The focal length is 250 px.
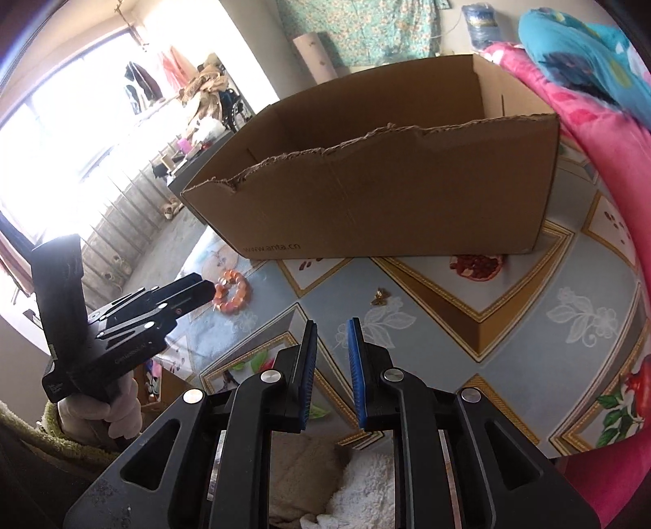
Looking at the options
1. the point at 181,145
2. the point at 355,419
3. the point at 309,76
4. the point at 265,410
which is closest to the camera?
the point at 265,410

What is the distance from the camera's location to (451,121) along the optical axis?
25.8 cm

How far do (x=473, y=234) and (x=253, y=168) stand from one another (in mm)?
157

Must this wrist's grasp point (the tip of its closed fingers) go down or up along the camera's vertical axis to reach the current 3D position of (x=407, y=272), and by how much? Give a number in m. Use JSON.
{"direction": "up", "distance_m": 0.033}

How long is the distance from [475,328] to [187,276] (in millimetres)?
238

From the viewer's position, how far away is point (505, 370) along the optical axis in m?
0.12

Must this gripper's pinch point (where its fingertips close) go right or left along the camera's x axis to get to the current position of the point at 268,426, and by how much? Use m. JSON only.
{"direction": "left", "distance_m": 0.020}

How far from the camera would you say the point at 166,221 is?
201.5 centimetres

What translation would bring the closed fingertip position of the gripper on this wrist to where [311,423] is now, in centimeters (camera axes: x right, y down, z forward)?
(-1.6, 7.1, 2.0)

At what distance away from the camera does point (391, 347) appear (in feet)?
0.52

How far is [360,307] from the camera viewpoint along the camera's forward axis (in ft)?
0.61

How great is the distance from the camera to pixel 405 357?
0.498 ft

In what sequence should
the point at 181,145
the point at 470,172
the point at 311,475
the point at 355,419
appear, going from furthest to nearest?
the point at 181,145 > the point at 311,475 > the point at 355,419 > the point at 470,172

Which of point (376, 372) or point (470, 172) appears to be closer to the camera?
point (376, 372)

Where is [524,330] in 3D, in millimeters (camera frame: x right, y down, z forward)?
(124, 40, 123)

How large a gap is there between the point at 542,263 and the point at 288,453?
10.30 inches

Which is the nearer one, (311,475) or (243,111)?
(311,475)

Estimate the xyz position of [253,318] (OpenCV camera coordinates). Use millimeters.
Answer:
(-75, 48, 225)

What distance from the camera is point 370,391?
7.3cm

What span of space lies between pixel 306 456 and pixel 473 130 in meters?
0.26

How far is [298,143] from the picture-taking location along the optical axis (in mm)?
356

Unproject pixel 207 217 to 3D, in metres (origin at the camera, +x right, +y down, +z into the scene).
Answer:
(-0.123, -0.050, 0.221)

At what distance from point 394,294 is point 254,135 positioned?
26.1 cm

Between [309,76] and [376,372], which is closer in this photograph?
[376,372]

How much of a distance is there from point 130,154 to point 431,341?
2.70 metres

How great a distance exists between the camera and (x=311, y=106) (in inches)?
11.72

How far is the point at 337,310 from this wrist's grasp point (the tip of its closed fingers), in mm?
65
